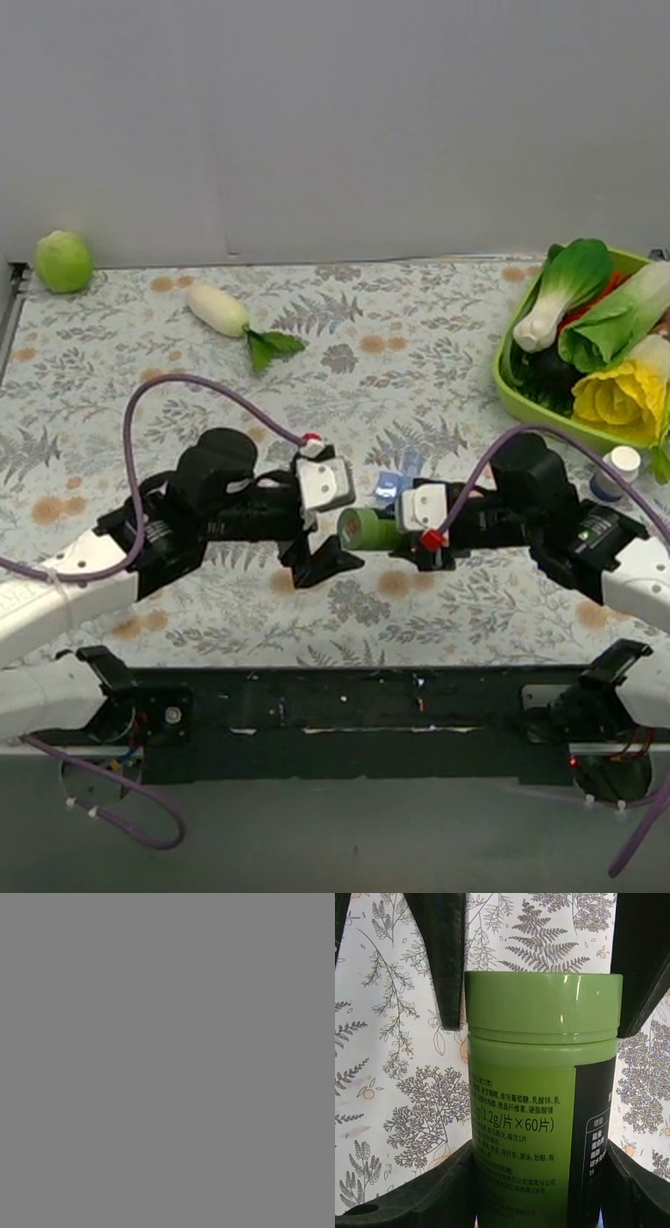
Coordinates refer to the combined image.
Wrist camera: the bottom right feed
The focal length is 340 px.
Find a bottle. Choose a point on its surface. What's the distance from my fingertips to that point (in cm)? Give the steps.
Where the fingertips would meet: pixel (540, 1147), depth ≈ 14.9 cm
Bottle: pixel (536, 1135), depth ≈ 10.0 cm
Ahead = object depth - fingertip depth = 10.0 - 14.9 = -4.9 cm
Right of the fingertips ≈ -0.1 cm
Down from the fingertips ≈ -1.0 cm
Total distance = √(ahead² + right² + down²) = √((-4.9)² + (-0.1)² + (-1.0)²) = 5.0 cm
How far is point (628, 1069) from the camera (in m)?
0.34
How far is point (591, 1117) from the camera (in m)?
0.10
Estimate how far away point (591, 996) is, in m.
0.09
